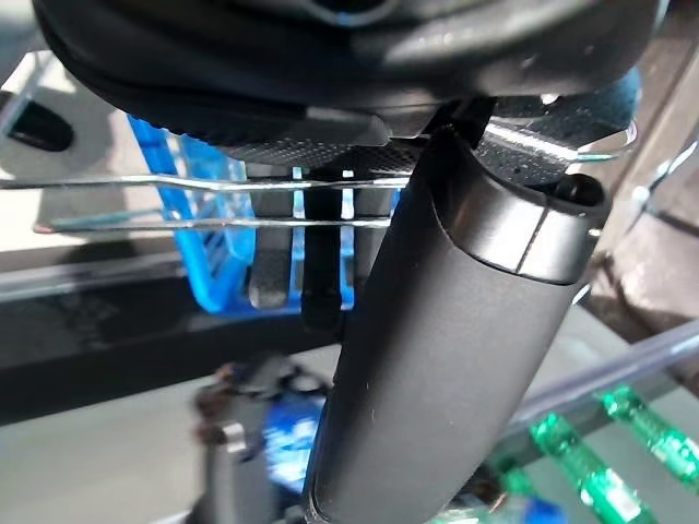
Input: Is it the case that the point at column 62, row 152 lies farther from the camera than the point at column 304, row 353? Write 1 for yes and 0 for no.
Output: 0
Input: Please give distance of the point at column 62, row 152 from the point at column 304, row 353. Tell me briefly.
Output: About 61.7 cm apart.
